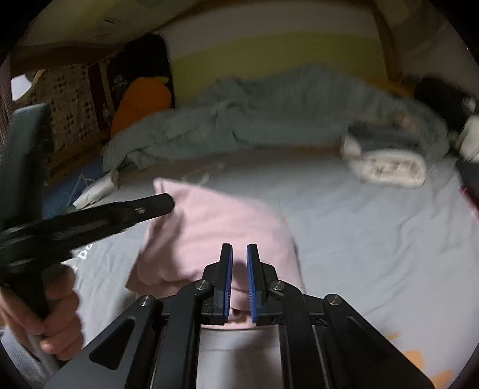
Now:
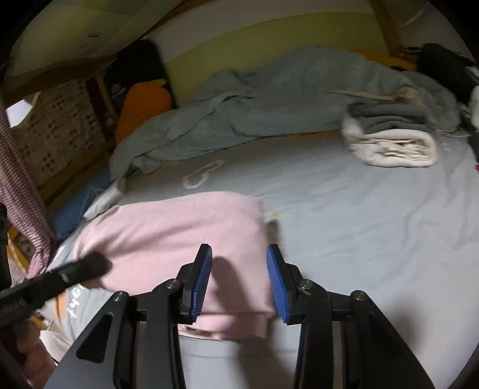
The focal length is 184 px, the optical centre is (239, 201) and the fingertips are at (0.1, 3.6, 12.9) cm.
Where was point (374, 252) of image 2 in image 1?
[370, 255]
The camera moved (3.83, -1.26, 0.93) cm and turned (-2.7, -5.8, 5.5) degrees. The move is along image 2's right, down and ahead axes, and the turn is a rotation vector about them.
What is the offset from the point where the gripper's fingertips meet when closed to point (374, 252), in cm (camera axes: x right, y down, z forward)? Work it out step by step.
Match in image 1: (370, 255)
Lens distortion: too large to triangulate
Depth ≈ 13.7 cm
Right of the camera ≈ 13.1 cm
Down from the camera ≈ 4.9 cm
Offset = (right, down, depth) - fingertips = (13.1, 4.9, 13.7) - (0.1, 3.6, 12.9) = (13.0, 1.3, 0.8) cm
Between the fingers? no
